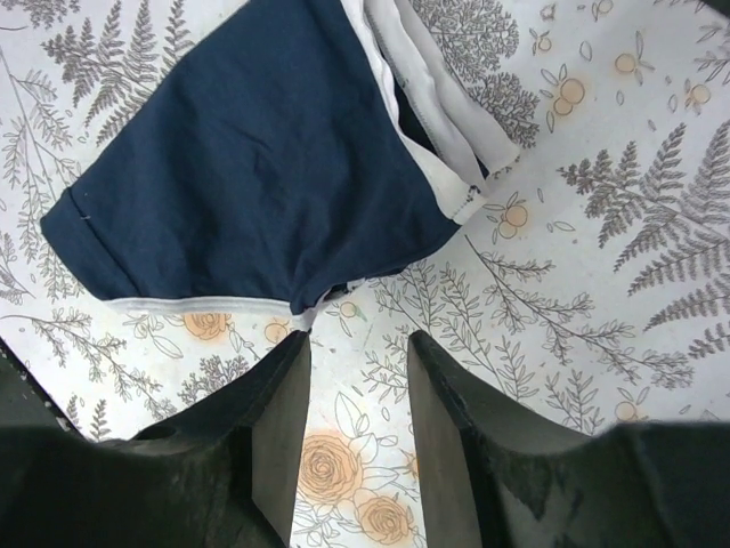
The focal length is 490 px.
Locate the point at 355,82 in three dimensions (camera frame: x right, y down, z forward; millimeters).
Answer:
(-5, -90, 234)

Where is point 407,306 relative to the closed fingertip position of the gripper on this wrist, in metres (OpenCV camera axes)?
(0.023, -0.004, 0.097)

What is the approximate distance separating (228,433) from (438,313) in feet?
0.590

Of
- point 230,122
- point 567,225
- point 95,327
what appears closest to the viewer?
point 567,225

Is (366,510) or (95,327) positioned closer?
(366,510)

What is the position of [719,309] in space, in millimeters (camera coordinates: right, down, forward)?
(158, 16, 218)

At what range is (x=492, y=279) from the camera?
0.777 feet

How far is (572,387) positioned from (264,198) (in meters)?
0.176

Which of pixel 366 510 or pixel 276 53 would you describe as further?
pixel 366 510

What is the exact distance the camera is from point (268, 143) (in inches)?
9.58

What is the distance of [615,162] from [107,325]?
0.280 m

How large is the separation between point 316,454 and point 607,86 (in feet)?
0.751

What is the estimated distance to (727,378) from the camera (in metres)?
0.220

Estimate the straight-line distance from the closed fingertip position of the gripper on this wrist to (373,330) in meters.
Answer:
0.102

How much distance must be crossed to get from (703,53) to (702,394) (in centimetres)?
15.0

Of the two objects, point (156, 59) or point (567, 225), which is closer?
point (567, 225)

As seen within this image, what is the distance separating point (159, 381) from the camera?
27.9cm

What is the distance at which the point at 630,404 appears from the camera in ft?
0.753

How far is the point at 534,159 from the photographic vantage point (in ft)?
0.749

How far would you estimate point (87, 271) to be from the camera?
0.820 feet

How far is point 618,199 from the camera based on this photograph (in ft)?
0.730

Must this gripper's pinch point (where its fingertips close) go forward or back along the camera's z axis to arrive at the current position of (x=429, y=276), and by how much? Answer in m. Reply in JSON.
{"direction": "forward", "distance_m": 0.094}

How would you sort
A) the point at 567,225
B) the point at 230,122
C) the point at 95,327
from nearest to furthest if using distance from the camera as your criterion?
the point at 567,225 < the point at 230,122 < the point at 95,327

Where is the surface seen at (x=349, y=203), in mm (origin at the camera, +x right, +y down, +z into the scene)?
(-7, -32, 230)

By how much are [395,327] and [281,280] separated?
6.3 centimetres

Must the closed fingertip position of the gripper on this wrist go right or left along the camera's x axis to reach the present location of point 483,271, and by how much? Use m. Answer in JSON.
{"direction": "right", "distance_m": 0.059}

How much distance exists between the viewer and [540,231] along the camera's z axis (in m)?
0.230
